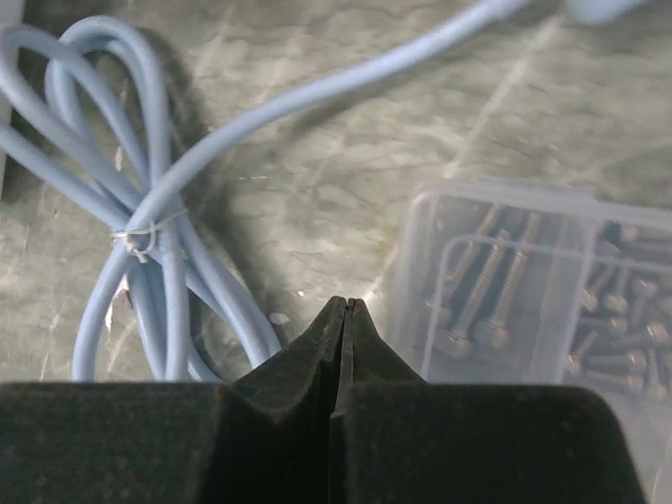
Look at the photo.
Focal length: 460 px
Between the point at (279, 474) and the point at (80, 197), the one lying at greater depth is the point at (80, 197).
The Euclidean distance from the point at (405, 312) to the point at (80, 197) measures 5 inches.
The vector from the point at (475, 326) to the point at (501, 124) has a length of 3 inches.
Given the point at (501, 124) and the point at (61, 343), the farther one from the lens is the point at (61, 343).
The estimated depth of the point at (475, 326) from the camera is 7 inches.
